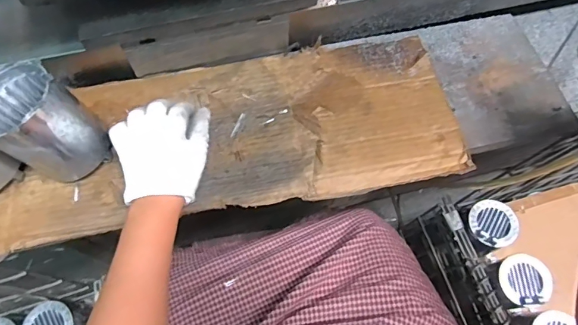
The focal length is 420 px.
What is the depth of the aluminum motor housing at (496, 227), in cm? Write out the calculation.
Edges: (468, 224), (519, 224)
Physical span ≈ 9.5 cm
Span in pixels = 519 - 468 = 51 px
Distance from the camera = focal length × physical span / span in pixels = 420 × 9.5 / 51 = 78.2 cm
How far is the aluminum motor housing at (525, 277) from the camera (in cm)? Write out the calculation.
Edges: (498, 280), (553, 280)
Physical span ≈ 9.6 cm
Span in pixels = 553 - 498 = 55 px
Distance from the camera = focal length × physical span / span in pixels = 420 × 9.6 / 55 = 73.3 cm
